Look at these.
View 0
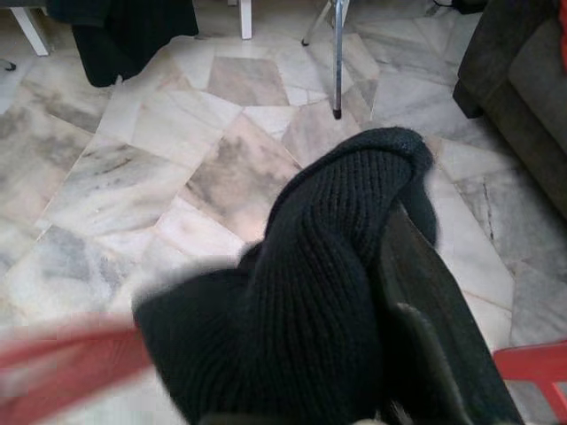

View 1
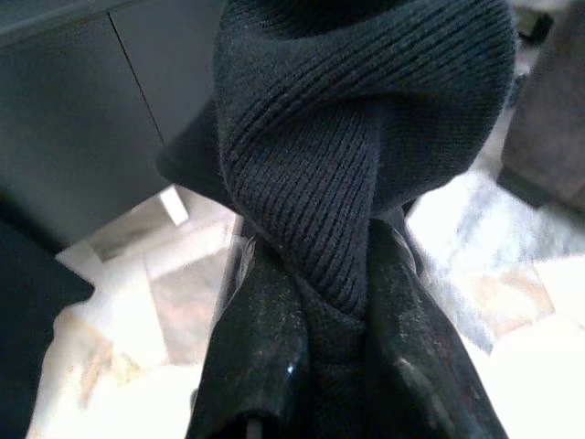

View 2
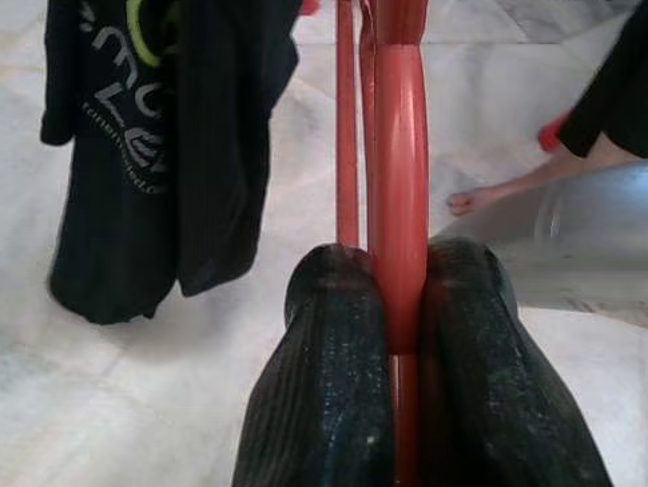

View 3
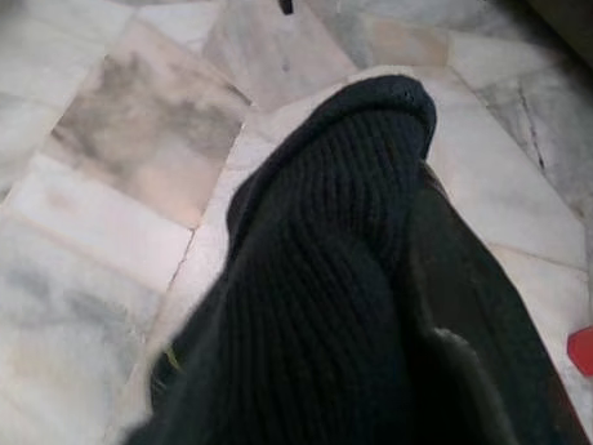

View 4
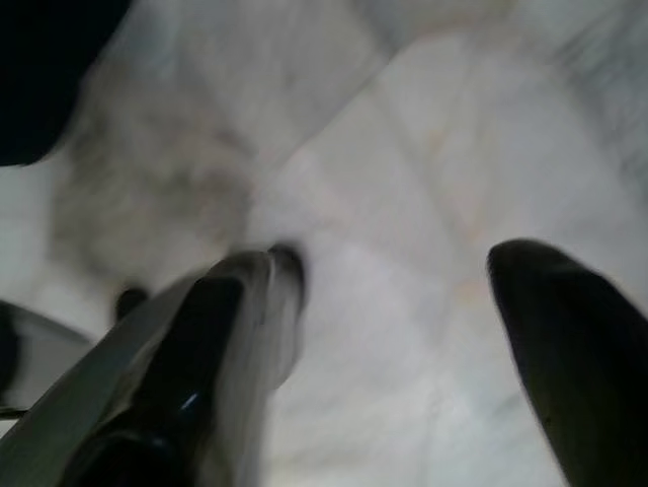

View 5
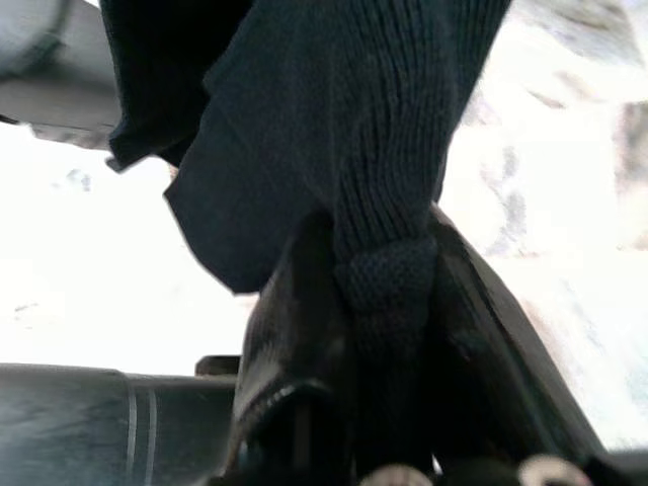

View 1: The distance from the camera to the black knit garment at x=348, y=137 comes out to 6.2 centimetres.
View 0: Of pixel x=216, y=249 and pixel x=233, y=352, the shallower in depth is pixel x=233, y=352.
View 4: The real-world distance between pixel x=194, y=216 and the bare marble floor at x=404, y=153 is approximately 30.2 centimetres.
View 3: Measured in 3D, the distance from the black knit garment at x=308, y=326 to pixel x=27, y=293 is 77.9 centimetres.
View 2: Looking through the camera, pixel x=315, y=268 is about 8.4 centimetres away.
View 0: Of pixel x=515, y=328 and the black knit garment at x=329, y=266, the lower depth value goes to the black knit garment at x=329, y=266.
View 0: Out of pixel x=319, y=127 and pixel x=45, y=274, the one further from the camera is pixel x=319, y=127.
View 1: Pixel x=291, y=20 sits 6.8 centimetres from the camera.
